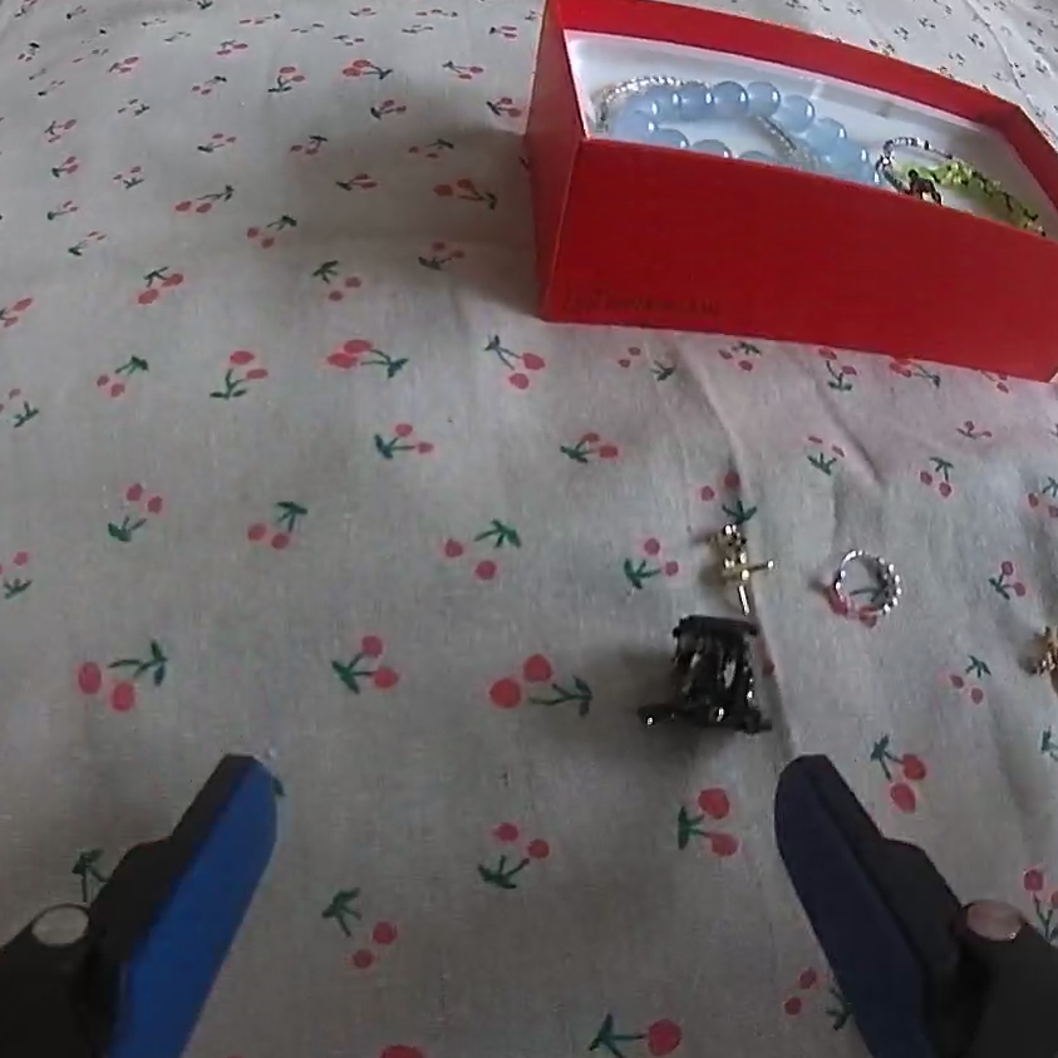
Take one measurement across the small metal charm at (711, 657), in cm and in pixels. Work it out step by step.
Actual size ≈ 2.1 cm
Endpoints: (705, 727), (715, 617)
Size in pixels = √((715 - 705)² + (727 - 617)²) = 110 px
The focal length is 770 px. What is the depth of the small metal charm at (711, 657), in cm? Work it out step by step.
Distance = focal length × actual size / size in pixels = 770 × 2.1 / 110 = 14.7 cm
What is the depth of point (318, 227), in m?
0.194
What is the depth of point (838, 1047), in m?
0.109
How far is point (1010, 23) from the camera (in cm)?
36.2
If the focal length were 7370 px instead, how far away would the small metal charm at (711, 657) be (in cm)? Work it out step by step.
Distance = focal length × actual size / size in pixels = 7370 × 2.1 / 110 = 140.7 cm
